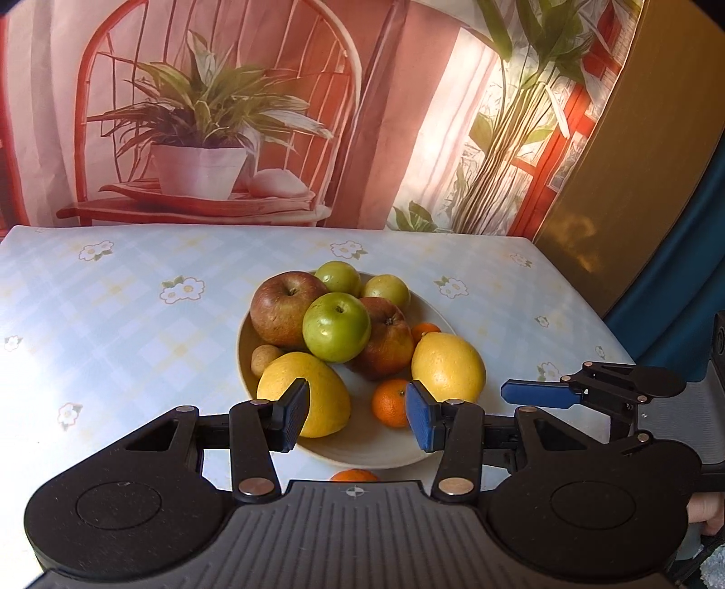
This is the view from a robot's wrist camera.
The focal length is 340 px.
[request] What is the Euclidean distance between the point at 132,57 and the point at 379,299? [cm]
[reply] About 42 cm apart.
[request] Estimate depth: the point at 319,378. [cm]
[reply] Maybe 21 cm.
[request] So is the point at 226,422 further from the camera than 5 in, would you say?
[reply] nope
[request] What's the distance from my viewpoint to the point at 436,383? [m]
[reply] Looks like 0.23 m.
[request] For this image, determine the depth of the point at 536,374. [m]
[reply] It's 0.33 m away.
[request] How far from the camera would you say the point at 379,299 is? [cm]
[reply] 26 cm or so.
